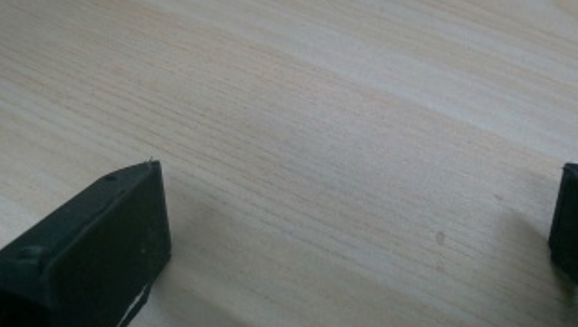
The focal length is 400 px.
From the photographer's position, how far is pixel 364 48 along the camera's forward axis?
0.123 m

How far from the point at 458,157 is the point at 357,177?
1.13 inches

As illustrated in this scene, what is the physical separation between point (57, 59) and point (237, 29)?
0.057m

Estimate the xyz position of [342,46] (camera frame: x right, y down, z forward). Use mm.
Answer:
(17, -37, 124)

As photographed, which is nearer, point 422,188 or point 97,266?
point 97,266

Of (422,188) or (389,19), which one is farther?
(389,19)

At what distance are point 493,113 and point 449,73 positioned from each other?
0.018 meters

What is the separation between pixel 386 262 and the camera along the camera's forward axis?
0.095 meters

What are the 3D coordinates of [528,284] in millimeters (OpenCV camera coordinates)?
(57, 29, 90)

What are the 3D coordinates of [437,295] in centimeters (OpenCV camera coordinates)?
(3.5, 3.1, 9.1)

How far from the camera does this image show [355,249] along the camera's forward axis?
9.7cm

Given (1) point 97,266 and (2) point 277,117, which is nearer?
(1) point 97,266

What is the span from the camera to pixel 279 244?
0.325 feet

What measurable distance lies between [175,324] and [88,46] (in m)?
0.092

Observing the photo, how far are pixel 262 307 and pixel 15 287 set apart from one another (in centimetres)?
5.1

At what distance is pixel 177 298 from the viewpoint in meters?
0.096

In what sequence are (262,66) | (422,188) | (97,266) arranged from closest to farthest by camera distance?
1. (97,266)
2. (422,188)
3. (262,66)

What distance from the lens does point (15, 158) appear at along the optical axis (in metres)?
0.115

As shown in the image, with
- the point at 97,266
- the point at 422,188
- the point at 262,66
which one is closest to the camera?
the point at 97,266

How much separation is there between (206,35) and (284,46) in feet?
0.086

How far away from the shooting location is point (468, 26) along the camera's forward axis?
0.124 meters

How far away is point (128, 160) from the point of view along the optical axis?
11.2 cm

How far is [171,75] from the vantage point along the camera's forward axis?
0.406 feet
